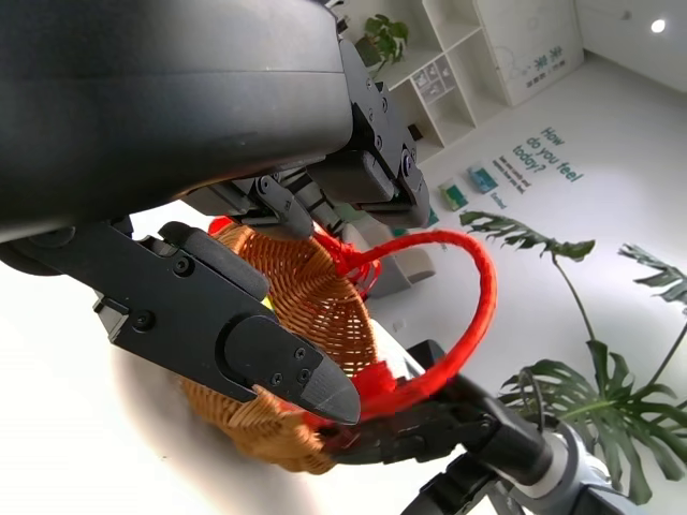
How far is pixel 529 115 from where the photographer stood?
12.066 feet

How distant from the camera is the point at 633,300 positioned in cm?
241.1

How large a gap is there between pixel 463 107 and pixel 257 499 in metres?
4.16

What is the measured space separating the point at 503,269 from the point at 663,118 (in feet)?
4.95

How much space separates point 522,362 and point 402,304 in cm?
103.8

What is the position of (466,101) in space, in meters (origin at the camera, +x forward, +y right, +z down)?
(3.862, 1.067, -1.426)

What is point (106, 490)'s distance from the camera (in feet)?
0.71

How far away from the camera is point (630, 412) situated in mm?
1360

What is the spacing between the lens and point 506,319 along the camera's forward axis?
2.80m

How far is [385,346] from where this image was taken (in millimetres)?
784

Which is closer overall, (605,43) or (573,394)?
(573,394)

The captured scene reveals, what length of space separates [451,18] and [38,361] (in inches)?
159.21

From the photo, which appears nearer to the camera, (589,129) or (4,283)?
(4,283)

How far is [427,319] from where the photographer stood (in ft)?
10.32

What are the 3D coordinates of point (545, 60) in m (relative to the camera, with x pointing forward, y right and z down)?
(3.638, 1.695, -1.703)

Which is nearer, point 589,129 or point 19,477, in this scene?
point 19,477

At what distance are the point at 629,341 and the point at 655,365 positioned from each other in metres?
0.17

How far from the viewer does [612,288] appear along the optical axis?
2519 mm

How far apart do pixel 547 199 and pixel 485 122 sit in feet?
3.92

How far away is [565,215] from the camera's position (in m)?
2.97

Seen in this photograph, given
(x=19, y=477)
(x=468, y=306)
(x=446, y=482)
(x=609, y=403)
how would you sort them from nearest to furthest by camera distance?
(x=19, y=477)
(x=446, y=482)
(x=609, y=403)
(x=468, y=306)

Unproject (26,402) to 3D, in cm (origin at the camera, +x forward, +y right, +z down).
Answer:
(20.4, -15.6, 7.0)

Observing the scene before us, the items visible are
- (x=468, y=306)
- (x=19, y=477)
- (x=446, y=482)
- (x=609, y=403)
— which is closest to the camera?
(x=19, y=477)
